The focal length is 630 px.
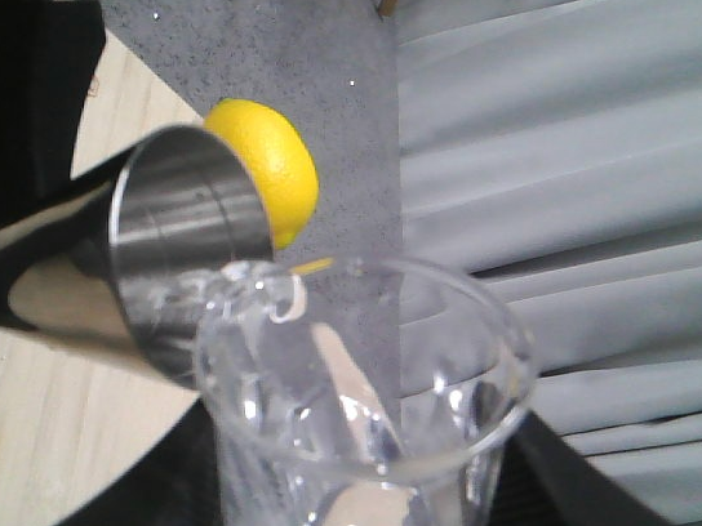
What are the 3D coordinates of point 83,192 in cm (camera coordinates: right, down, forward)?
(-4.5, -1.2, 10.9)

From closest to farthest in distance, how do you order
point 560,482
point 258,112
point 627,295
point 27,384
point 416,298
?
1. point 560,482
2. point 416,298
3. point 27,384
4. point 258,112
5. point 627,295

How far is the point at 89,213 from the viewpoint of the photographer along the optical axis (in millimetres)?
105

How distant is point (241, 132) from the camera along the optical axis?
333 mm

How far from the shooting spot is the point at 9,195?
123 mm

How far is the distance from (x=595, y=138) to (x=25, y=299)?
713mm

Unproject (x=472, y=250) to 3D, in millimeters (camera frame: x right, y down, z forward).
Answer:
(136, -14, 700)

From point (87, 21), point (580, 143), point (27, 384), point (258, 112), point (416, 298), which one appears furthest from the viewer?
point (580, 143)

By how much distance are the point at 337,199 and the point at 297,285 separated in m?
0.505

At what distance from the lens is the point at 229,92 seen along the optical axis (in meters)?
0.457

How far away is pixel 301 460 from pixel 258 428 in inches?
1.24

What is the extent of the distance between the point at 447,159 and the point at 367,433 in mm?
705

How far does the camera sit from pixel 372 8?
0.812 meters

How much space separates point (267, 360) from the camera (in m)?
0.102

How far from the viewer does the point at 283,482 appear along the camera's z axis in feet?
0.264

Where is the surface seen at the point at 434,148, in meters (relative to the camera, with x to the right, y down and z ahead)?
(0.107, -0.146, 0.806)

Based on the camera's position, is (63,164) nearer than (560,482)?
No

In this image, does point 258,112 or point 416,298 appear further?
point 258,112

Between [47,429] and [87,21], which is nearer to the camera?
[87,21]

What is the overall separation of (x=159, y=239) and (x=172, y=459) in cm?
4.2

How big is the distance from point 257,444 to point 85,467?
0.217m

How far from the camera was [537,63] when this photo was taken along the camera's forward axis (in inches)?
29.78

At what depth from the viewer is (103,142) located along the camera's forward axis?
1.006ft
